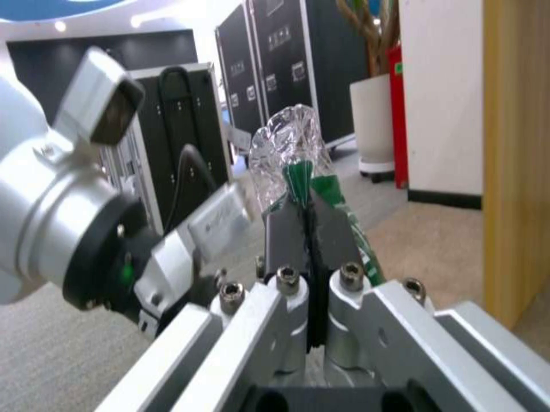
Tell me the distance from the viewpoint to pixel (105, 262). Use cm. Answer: ~16.0 cm
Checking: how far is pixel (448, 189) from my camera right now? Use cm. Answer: ~119.4 cm
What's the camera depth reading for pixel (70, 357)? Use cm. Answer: ~96.8 cm
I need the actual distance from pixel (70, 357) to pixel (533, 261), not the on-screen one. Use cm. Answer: ~136.1 cm
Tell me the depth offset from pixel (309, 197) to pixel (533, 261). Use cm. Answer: ~45.8 cm
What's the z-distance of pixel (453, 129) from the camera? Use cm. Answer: ~112.7 cm
